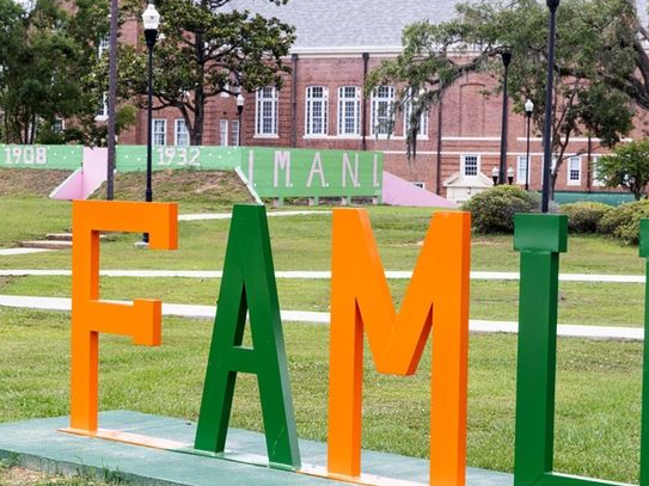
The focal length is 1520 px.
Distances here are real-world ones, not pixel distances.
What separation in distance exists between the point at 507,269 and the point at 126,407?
1746 cm

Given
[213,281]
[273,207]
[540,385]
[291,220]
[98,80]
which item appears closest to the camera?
[540,385]

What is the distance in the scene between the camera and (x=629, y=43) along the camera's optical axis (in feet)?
130

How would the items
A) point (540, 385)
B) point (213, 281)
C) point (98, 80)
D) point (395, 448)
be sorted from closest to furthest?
point (540, 385) → point (395, 448) → point (213, 281) → point (98, 80)

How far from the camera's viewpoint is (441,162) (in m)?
69.5

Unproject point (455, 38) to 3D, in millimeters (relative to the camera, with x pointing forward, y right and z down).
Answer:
(41112, 3532, -5493)

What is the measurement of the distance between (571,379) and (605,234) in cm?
2340

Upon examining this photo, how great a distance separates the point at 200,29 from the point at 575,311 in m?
42.0

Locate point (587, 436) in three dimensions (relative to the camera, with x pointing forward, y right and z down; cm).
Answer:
(1005, 172, 127)

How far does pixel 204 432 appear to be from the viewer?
861cm

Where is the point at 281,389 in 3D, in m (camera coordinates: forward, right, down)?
(8.07, -0.23, 0.78)

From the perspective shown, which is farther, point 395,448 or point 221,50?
point 221,50

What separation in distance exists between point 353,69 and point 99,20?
12854 mm

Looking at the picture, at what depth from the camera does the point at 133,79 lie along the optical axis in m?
58.4

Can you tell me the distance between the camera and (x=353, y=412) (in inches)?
315

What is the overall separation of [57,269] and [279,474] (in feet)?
61.1

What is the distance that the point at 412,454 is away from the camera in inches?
369

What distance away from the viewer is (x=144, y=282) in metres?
22.8

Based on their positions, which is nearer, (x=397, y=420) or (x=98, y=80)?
(x=397, y=420)

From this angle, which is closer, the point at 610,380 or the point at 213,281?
the point at 610,380

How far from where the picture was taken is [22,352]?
14.2 metres

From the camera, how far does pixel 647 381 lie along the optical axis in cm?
688

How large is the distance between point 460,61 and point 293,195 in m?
16.1
